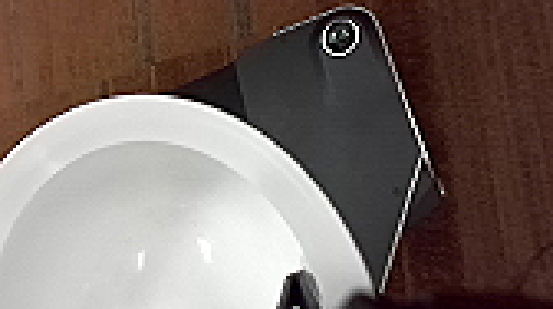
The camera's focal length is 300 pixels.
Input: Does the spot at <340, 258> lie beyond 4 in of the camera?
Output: yes
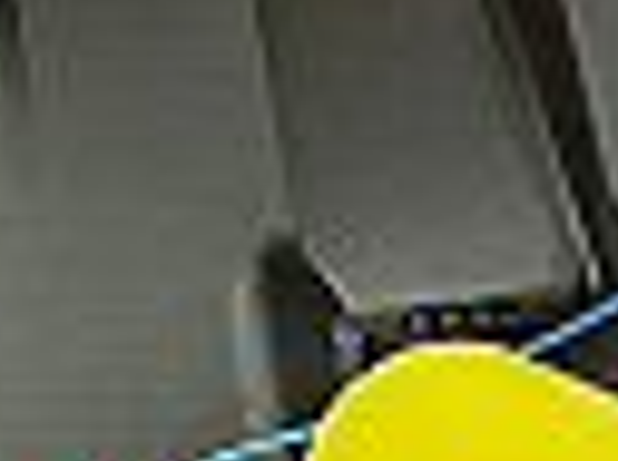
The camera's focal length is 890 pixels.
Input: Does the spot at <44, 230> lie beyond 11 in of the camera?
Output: yes
